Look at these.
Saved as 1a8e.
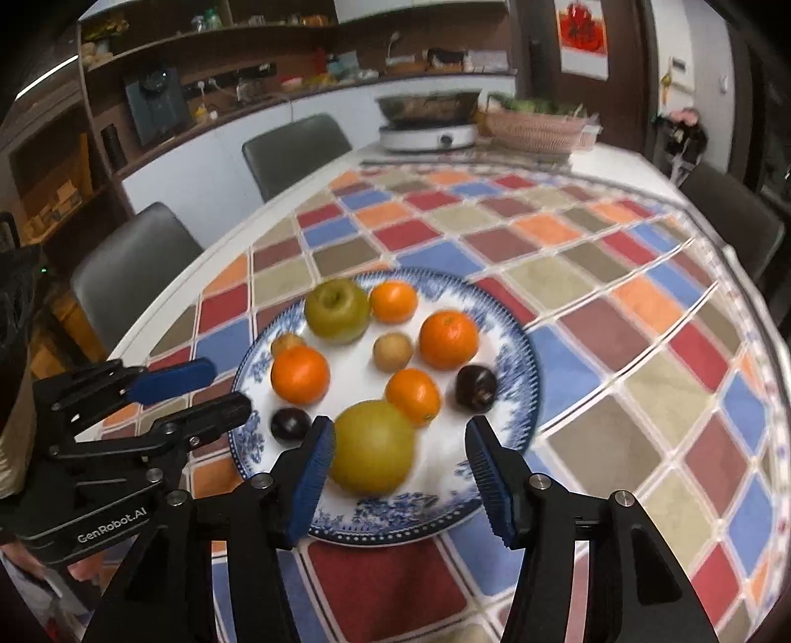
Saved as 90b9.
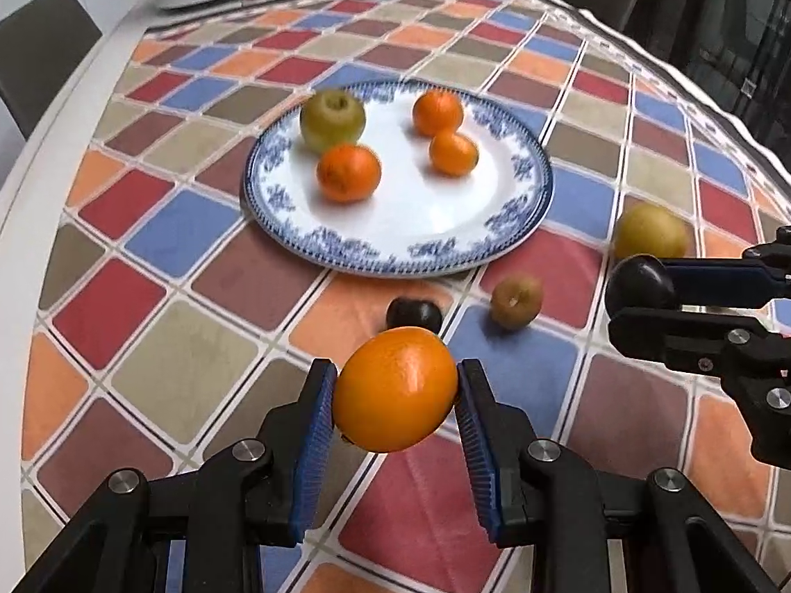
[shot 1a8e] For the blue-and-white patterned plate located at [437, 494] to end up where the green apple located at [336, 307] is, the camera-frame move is 6.3 cm to the left, 10.1 cm up and 6.3 cm forward.
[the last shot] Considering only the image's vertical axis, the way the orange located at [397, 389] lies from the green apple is down.
